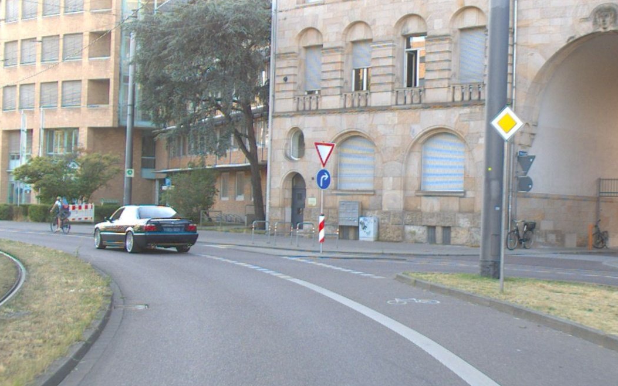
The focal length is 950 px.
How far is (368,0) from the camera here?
41.3 meters

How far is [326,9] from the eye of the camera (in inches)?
1696

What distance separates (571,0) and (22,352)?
1174 inches

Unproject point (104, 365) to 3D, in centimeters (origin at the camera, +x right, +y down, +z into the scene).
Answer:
(-194, 157, 927)

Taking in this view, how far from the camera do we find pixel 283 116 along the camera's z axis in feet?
147

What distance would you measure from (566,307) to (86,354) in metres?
7.09

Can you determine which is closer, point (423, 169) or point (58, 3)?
point (423, 169)

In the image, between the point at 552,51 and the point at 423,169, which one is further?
the point at 423,169

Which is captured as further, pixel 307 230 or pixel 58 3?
pixel 58 3

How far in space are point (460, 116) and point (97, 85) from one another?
44.9 metres

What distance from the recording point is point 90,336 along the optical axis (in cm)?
1053

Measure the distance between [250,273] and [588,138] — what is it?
23299 mm

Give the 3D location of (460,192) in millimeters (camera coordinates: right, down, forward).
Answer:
(6112, -30, 37860)

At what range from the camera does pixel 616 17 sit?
33.7 m

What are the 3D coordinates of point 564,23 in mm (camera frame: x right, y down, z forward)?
(9645, -6132, 35155)

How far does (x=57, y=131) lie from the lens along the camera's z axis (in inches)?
3092

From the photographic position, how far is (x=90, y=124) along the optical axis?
7532 centimetres

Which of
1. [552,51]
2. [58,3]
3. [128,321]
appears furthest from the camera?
[58,3]

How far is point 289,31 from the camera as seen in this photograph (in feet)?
147

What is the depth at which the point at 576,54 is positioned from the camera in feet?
121

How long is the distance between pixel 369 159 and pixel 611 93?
11050 millimetres

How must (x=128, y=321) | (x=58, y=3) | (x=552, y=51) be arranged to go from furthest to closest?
(x=58, y=3) → (x=552, y=51) → (x=128, y=321)

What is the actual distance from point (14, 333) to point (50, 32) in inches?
2798
